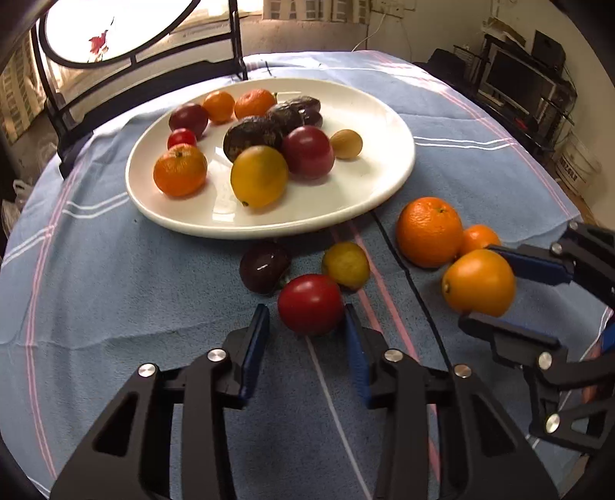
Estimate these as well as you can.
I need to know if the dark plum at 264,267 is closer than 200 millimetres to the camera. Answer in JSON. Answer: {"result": true}
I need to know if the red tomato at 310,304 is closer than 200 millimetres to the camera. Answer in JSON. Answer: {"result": true}
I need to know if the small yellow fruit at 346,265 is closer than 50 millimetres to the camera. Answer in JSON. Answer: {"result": false}
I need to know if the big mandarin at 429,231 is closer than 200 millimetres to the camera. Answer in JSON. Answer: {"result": true}
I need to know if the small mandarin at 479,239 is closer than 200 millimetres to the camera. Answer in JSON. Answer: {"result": true}
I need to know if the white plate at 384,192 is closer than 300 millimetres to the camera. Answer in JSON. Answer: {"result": true}
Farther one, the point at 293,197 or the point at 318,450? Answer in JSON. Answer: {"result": "point at 293,197"}
